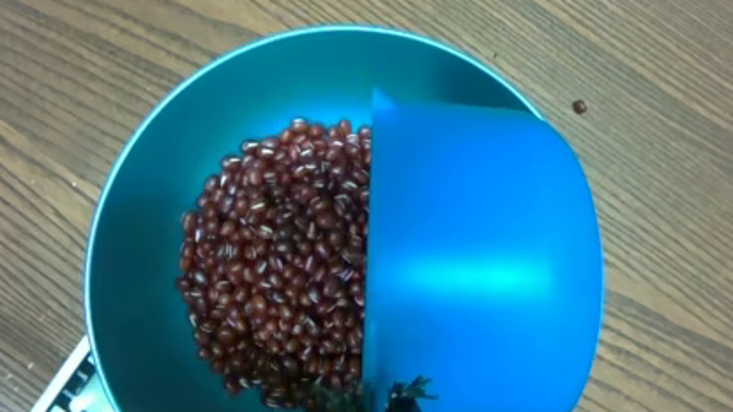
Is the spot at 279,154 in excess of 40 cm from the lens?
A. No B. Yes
A
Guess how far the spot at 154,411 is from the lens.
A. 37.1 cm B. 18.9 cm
B
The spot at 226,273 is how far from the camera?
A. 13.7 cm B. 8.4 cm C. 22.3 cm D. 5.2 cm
C
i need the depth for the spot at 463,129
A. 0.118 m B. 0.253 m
A
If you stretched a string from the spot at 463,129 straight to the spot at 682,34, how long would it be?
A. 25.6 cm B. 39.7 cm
A
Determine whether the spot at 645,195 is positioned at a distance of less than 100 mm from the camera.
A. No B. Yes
A
